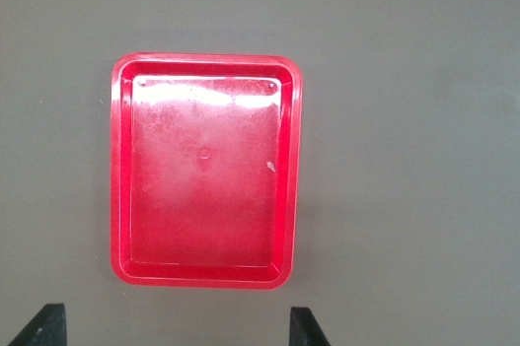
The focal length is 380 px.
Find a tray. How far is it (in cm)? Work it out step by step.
Pixel: (207, 124)
Endpoints: (201, 286), (207, 55)
Size in pixels = sqrt((207 - 201)**2 + (286 - 55)**2) = 231 px
Real size ~ 32.9 cm
Distance = focal length * real size / size in pixels = 380 * 32.9 / 231 = 54.1 cm
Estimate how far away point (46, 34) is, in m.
0.556
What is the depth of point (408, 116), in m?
0.557
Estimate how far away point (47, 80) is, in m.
0.563
